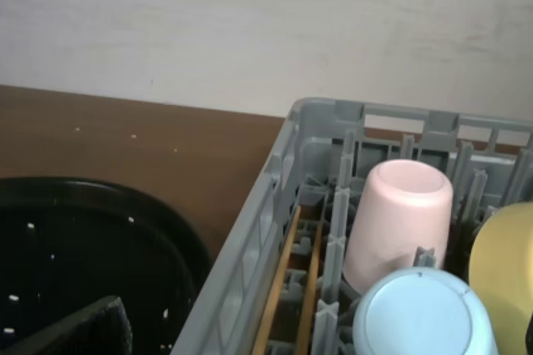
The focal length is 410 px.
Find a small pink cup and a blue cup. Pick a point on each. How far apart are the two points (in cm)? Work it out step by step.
Small pink cup: at (406, 202), depth ≈ 25.7 cm
Blue cup: at (425, 348), depth ≈ 17.4 cm
Offset across the image ≈ 5.6 cm
Depth offset = 25.7 − 17.4 = 8.3 cm
Total distance = √(offset across the image² + depth offset²) = √(5.6² + 8.3²) = 10.0 cm
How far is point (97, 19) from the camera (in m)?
0.60
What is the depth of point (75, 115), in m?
0.59
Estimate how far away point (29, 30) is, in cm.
62.2
